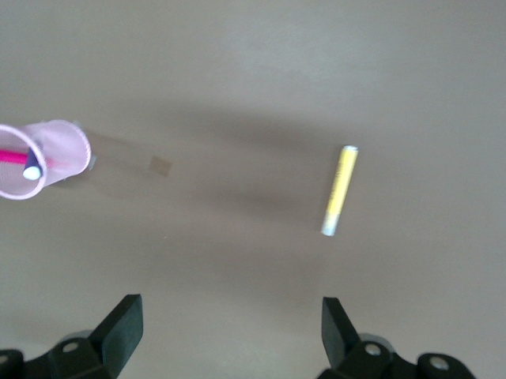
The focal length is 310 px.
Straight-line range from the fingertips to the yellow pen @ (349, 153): 303mm.
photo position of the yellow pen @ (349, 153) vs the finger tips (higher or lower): Higher.
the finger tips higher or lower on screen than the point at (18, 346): Higher.
